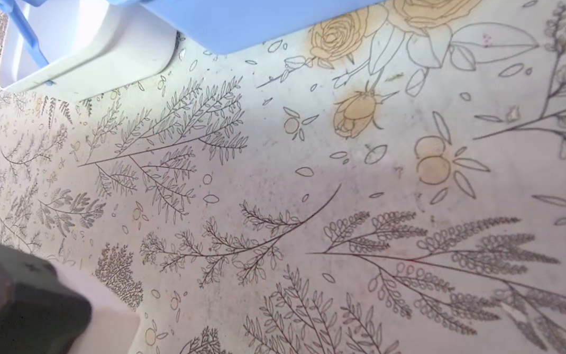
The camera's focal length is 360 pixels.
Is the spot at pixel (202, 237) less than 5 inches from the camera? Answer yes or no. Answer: No
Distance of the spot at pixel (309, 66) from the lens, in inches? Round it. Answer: About 7 inches
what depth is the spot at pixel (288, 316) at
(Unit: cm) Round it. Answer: About 15 centimetres
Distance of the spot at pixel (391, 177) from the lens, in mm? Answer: About 147 millimetres
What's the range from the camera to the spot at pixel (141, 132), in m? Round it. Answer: About 0.24 metres
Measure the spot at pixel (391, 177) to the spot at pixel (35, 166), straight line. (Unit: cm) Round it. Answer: About 33 centimetres
